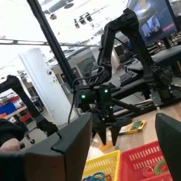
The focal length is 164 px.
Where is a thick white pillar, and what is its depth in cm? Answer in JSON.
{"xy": [40, 80], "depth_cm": 388.9}
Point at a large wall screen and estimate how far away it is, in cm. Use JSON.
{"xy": [151, 20], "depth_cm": 114.2}
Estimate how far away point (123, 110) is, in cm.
86.3
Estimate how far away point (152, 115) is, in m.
0.675
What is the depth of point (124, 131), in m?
0.630
